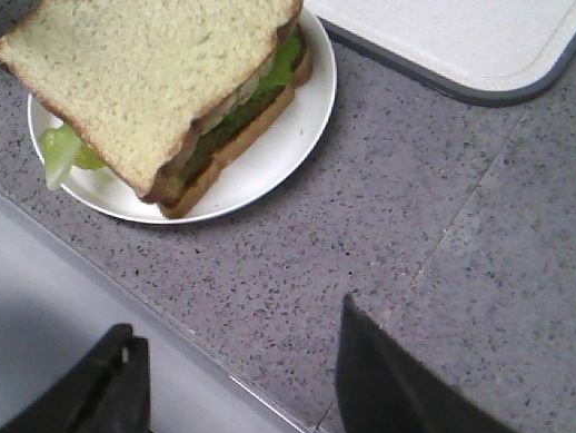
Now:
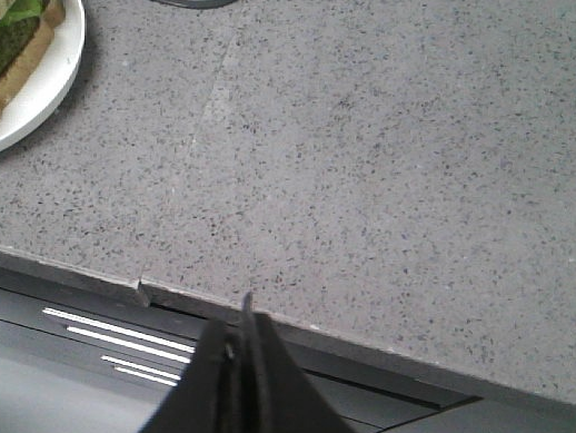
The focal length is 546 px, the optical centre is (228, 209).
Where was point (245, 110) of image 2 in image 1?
[494, 252]
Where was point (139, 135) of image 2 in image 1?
[358, 244]
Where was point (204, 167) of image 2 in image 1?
[425, 311]
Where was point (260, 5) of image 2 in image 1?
[547, 117]
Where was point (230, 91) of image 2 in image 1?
[481, 222]
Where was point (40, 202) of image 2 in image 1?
[233, 289]
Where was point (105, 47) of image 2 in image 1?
[344, 123]
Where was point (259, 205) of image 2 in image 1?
[483, 385]
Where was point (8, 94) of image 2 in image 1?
[231, 156]
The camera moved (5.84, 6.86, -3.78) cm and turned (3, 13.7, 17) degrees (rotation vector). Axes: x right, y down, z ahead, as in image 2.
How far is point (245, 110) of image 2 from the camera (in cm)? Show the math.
Match in image 1: (494, 252)
Lens distortion: small
With the camera's turn undone = (494, 252) rotated by (-3, -13.7, -17) degrees = (354, 221)
Shift in y = 221 - 110 = 111 px
Pixels from centre = 221 - 209 = 12 px
Depth = (focal length × move down - pixels from centre × move ahead) / shift = (546 × 6.86 - 12 × (-3.78)) / 111 = (3745.56 - (-45.36)) / 111 = 3790.92 / 111 = 34.2 cm
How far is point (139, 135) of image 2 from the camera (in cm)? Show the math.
Match in image 1: (358, 244)
Lens distortion: small
With the camera's turn undone = (358, 244) rotated by (-3, -13.7, -17) degrees = (236, 251)
Shift in y = 251 - 135 = 116 px
Pixels from centre = 251 - 209 = 42 px
Depth = (focal length × move down - pixels from centre × move ahead) / shift = (546 × 6.86 - 42 × (-3.78)) / 116 = (3745.56 - (-158.76)) / 116 = 3904.32 / 116 = 33.7 cm
